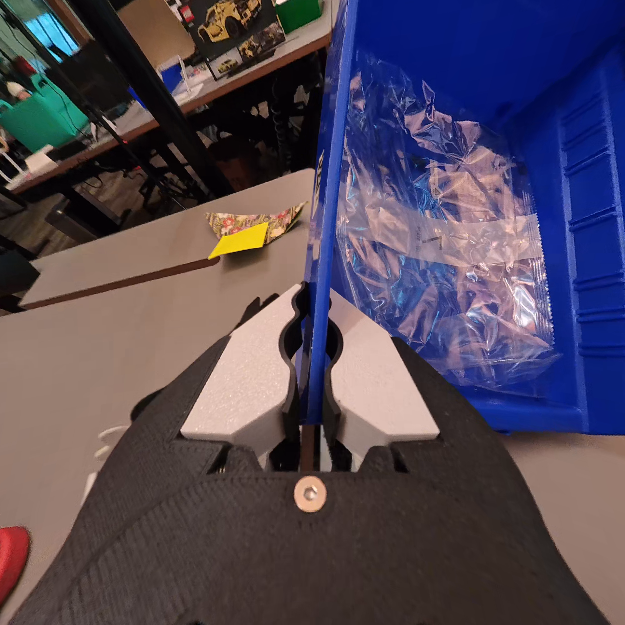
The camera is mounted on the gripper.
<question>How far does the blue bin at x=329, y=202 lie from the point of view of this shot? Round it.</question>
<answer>10 cm.</answer>
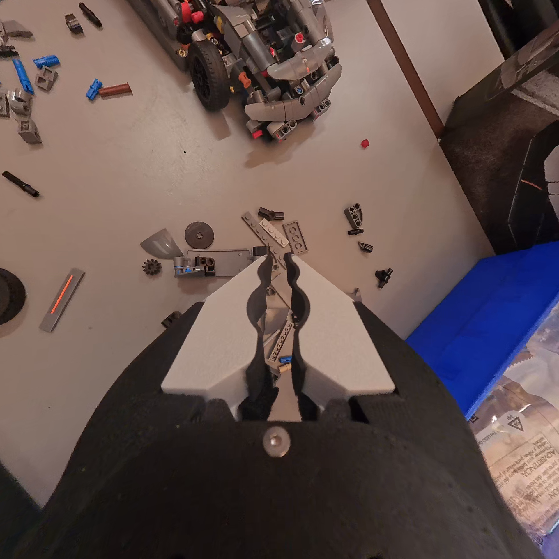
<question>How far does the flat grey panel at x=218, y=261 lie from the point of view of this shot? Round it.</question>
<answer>21 cm.</answer>
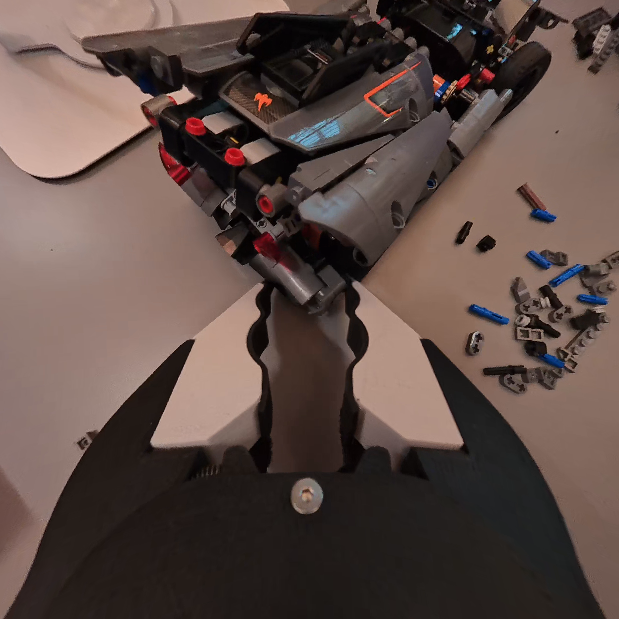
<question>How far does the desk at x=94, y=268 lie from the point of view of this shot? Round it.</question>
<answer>16 cm.</answer>
